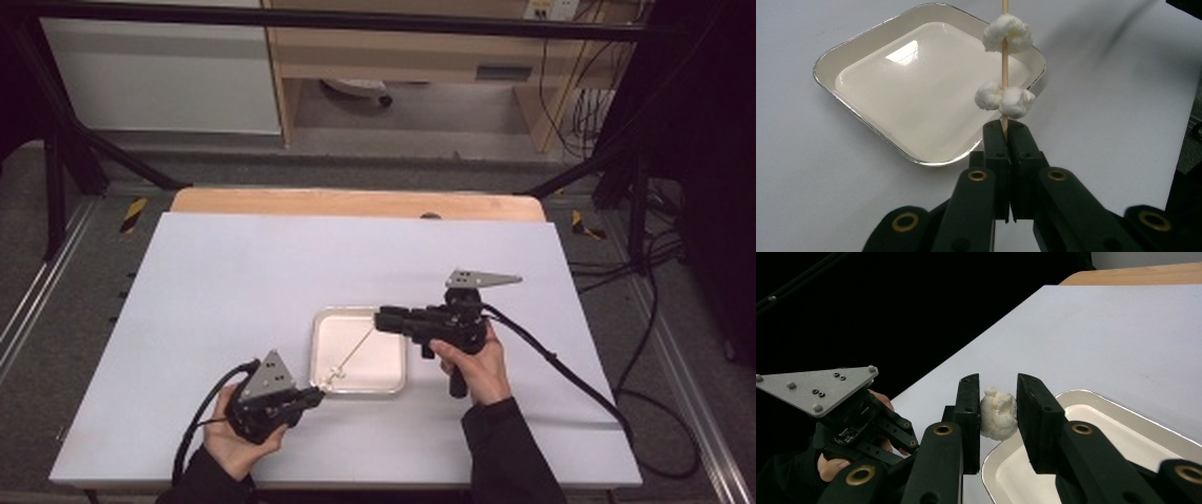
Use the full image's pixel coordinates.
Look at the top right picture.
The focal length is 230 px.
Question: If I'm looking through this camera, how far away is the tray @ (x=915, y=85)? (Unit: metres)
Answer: 0.19 m

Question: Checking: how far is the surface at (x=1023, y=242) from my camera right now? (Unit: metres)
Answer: 0.13 m

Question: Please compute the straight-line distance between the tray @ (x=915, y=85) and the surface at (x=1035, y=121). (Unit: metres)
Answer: 0.10 m

